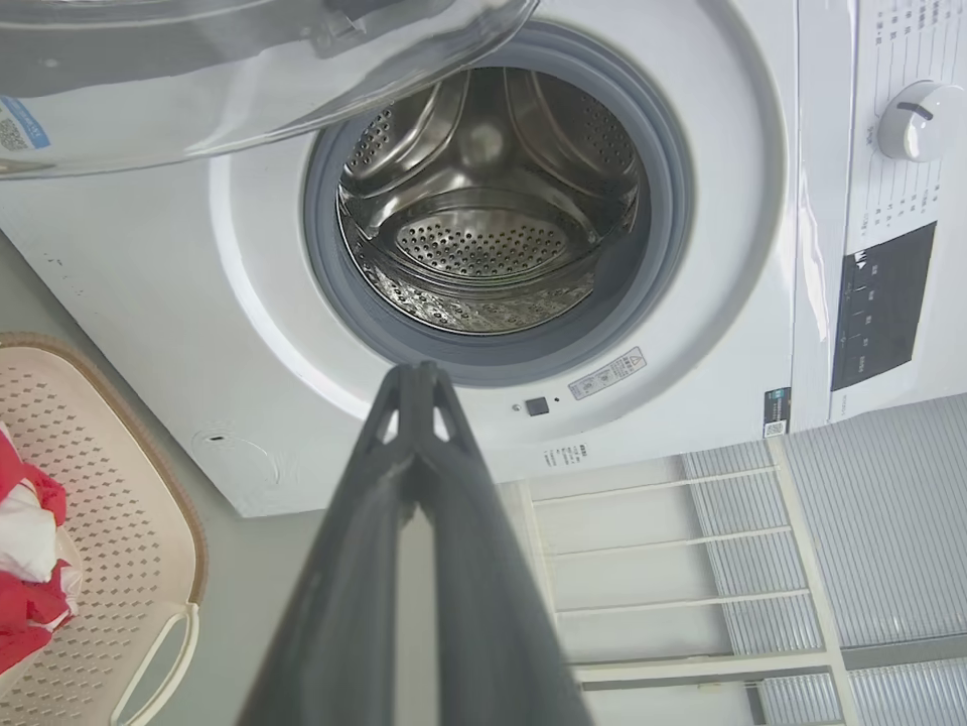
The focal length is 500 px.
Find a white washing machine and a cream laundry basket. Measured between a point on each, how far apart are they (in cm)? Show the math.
White washing machine: pixel (220, 263), depth ≈ 47.7 cm
Cream laundry basket: pixel (13, 379), depth ≈ 41.2 cm
Difference across the image ≈ 18.6 cm
Depth difference = 47.7 − 41.2 = 6.5 cm
Total distance = √(difference across the image² + depth difference²) = √(18.6² + 6.5²) = 19.7 cm
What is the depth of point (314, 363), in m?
0.552
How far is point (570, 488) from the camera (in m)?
1.939
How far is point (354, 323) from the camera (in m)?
0.519
